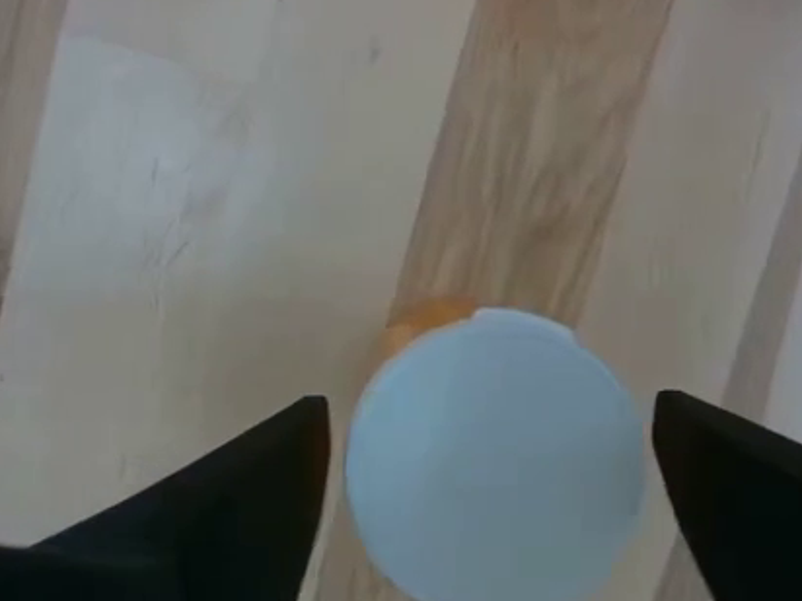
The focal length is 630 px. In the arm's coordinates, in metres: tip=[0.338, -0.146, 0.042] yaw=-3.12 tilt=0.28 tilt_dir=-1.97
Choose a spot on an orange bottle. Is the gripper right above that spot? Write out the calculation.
Orange bottle: pixel (497, 456)
Going straight down, the gripper lands at: (488, 421)
Offset right in the image ≈ -0.003 m
Offset up in the image ≈ 0.000 m
Image right, in the arm's axes = (cos(yaw), sin(yaw)) = (cos(-3.12), sin(-3.12)) = (-1.000, -0.022)
Image up, in the arm's axes = (-sin(yaw), cos(yaw)) = (0.022, -1.000)
Move = offset right × image right + offset up × image up = -0.003 × (-1.000, -0.022) + 0.000 × (0.022, -1.000) = (0.003, 0.000) m
Target = tip + move = (0.338, -0.146) + (0.003, 0.000) = (0.341, -0.146) m
Length of the move = √(0.003² + 0.000²) = 0.003 m
Lined up (within 0.02 m)? 0.003 < 0.02, so yes
